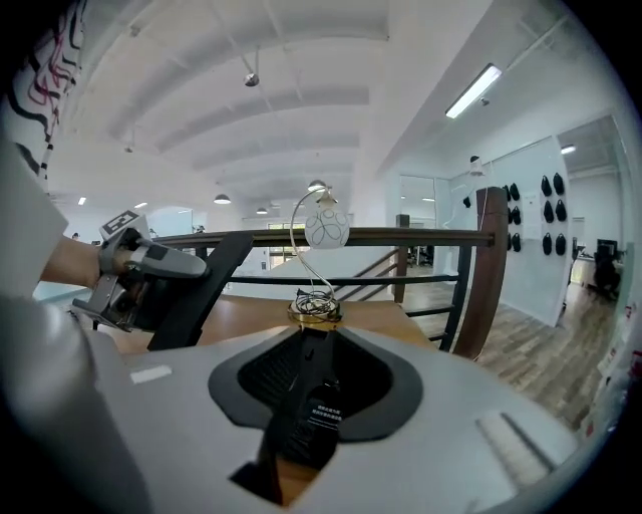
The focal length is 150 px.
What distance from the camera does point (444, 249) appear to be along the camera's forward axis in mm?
2858

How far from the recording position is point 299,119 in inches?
114.48

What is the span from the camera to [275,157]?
4340 mm

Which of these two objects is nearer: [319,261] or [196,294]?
[196,294]

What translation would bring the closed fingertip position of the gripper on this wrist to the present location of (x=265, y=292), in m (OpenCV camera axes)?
(-0.675, 0.449, 1.745)

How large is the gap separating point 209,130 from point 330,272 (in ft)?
14.814

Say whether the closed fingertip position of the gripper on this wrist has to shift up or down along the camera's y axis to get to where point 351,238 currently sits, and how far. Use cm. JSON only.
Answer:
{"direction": "up", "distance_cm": 11.8}

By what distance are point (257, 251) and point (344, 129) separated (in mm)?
6036

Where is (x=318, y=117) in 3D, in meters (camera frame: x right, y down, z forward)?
(0.000, -3.184, 2.864)

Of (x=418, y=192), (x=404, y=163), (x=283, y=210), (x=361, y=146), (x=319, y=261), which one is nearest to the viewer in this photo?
(x=319, y=261)

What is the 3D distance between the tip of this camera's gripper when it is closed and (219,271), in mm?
133

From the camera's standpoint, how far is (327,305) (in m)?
0.484

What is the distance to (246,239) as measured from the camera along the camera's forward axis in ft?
0.691

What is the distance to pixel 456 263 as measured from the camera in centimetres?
66.0

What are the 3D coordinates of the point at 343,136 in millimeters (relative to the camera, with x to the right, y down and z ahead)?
(686, -3218, 3521)

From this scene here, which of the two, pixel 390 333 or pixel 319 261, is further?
pixel 319 261

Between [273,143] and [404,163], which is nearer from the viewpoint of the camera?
[404,163]

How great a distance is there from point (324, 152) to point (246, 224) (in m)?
5.061

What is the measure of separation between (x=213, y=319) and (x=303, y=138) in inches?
182.60

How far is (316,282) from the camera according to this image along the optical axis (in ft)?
2.236

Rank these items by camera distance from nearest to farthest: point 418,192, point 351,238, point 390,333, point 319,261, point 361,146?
point 390,333 < point 351,238 < point 319,261 < point 418,192 < point 361,146

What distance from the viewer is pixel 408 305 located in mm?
2115

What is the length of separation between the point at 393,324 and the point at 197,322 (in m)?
0.473

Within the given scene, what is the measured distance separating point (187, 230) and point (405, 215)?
25.516ft

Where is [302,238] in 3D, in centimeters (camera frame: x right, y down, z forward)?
(-7.0, -6.5, 65.3)

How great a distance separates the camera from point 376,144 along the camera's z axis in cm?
240.2

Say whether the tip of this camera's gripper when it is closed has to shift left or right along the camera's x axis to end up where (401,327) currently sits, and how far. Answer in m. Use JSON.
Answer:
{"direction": "right", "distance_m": 0.250}
